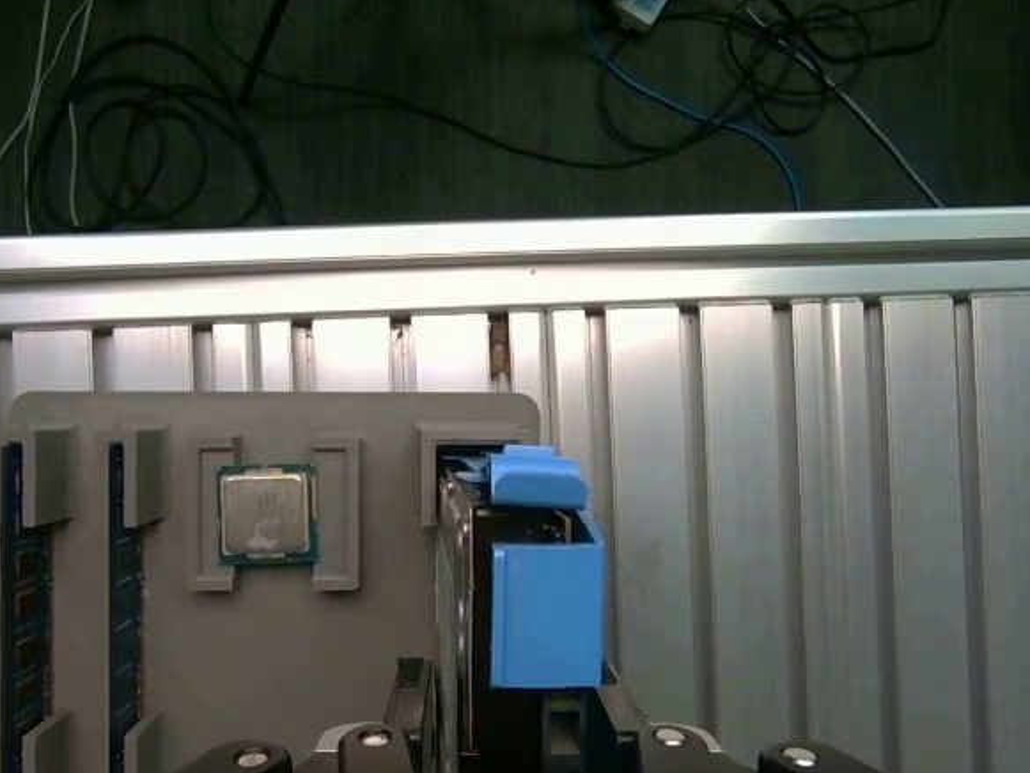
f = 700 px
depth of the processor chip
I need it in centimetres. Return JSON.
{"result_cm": 26}

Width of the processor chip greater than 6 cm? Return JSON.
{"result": false}

